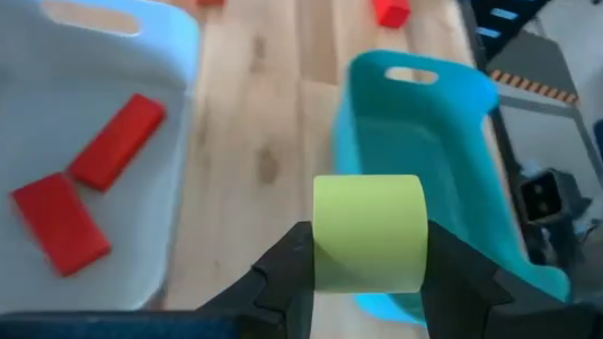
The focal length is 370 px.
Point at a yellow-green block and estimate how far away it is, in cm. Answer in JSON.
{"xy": [369, 207], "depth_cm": 9.7}
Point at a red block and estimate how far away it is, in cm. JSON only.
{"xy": [68, 234], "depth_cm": 22.0}
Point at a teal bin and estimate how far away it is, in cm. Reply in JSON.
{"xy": [409, 133], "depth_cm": 36.3}
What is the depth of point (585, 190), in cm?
175.2
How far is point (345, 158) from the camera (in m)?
0.269
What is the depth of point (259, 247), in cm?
27.0
